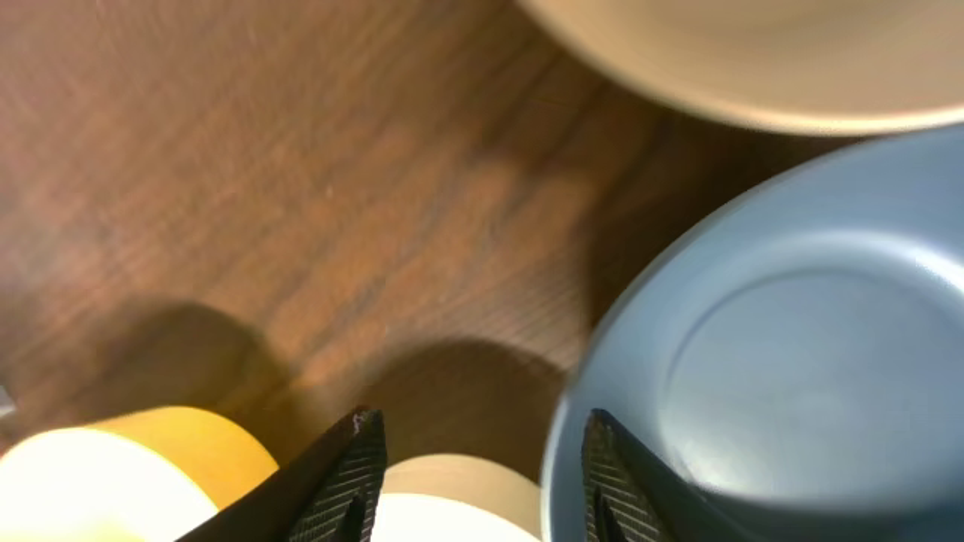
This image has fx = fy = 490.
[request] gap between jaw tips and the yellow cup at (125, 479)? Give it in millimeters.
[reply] 148 millimeters
